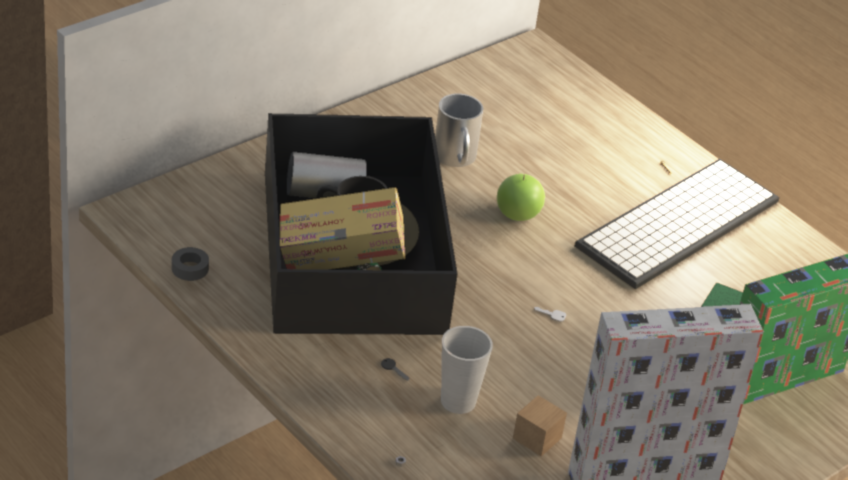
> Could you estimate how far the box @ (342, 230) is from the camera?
287 centimetres.
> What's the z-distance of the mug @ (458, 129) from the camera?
320 centimetres.
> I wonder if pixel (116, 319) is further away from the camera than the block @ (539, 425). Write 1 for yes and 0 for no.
1
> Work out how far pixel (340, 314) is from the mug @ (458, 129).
46 centimetres.
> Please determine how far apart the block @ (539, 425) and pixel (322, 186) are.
57 centimetres.
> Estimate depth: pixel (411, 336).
292 centimetres.
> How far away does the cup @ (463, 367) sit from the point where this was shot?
273 centimetres.
